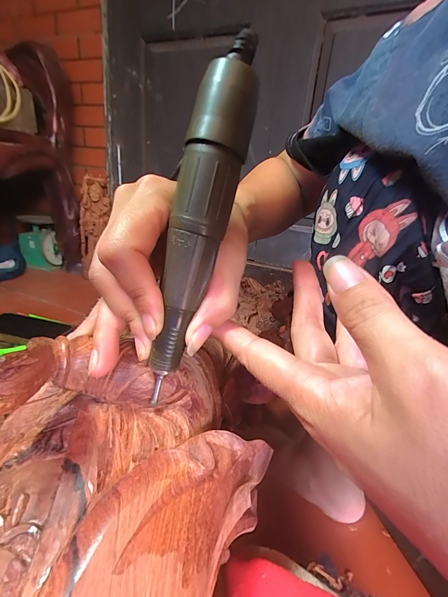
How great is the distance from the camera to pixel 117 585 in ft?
0.328

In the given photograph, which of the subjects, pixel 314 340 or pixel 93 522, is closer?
pixel 93 522

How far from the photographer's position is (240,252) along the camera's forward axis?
166 millimetres

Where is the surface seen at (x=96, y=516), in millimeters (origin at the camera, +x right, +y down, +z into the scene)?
(-49, 84, 113)

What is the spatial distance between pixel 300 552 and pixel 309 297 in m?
0.359

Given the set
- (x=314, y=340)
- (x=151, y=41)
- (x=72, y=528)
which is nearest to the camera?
(x=72, y=528)

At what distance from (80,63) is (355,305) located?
3.784 feet

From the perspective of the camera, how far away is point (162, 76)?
902 mm

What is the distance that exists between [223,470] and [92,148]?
1.175 m

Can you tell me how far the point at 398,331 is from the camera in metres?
0.094

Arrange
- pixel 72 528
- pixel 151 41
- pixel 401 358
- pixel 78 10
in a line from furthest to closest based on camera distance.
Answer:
pixel 151 41 > pixel 78 10 > pixel 72 528 > pixel 401 358

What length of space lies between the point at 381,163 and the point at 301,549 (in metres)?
0.425

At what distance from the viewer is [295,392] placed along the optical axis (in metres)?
0.117

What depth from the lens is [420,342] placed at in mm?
88

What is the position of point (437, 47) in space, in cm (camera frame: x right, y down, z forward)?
(12.9, -15.2, 17.8)

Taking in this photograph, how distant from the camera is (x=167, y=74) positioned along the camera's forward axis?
90.3 centimetres

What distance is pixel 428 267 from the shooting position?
0.212 meters

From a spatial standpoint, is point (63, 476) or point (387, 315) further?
point (63, 476)

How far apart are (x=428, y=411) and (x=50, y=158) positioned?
113.8 cm

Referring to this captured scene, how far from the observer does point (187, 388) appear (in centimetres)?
16.8

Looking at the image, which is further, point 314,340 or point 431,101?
point 431,101

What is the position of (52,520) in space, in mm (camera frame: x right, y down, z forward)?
(-65, 85, 112)

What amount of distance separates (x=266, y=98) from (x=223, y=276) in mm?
845
